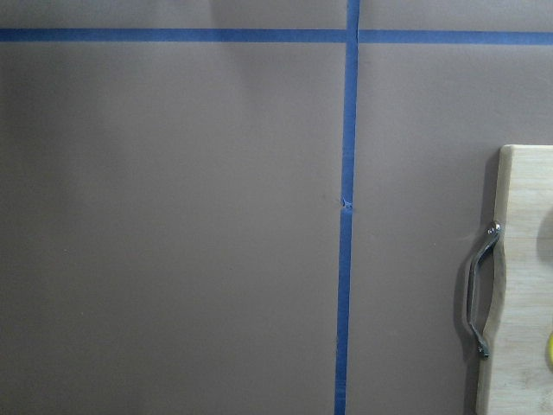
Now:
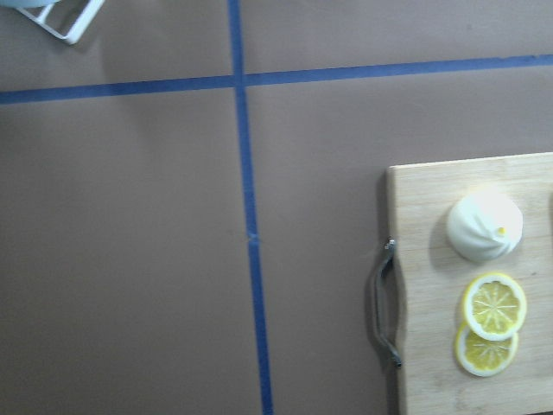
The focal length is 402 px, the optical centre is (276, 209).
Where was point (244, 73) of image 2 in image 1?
[359, 28]
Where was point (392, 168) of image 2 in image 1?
[509, 147]
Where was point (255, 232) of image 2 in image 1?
[350, 200]
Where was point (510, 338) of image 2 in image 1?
out of view
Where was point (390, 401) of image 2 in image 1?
[467, 391]
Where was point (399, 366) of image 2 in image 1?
[486, 357]
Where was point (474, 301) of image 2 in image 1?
out of view
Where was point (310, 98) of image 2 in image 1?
[427, 62]
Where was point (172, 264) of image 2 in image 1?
[260, 225]
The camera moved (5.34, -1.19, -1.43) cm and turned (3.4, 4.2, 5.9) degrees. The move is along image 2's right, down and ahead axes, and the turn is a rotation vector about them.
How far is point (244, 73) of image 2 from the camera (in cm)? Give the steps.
Same point in image 1: (359, 28)
Lens distortion: small
With the camera's turn undone = (359, 28) rotated by (-3.4, -4.2, -5.9) degrees = (310, 52)
Shift in x = 310 − 244 = 66 px
Pixels from centre = 310 − 276 = 34 px
Depth = (focal length × move right − pixels from centre × move ahead) ÷ shift = (402 × 5.34 − 34 × (-1.43)) ÷ 66 = (2146.68 − (-48.62)) ÷ 66 = 2195.3 ÷ 66 = 33.3 cm
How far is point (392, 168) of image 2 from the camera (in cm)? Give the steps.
Same point in image 1: (509, 147)
Lens distortion: small
With the camera's turn undone = (509, 147) rotated by (-3.4, -4.2, -5.9) degrees = (463, 152)
Shift in x = 463 − 392 = 71 px
Pixels from centre = 463 − 276 = 187 px
Depth = (focal length × move right − pixels from centre × move ahead) ÷ shift = (402 × 5.34 − 187 × (-1.43)) ÷ 71 = (2146.68 − (-267.41)) ÷ 71 = 2414.09 ÷ 71 = 34.0 cm
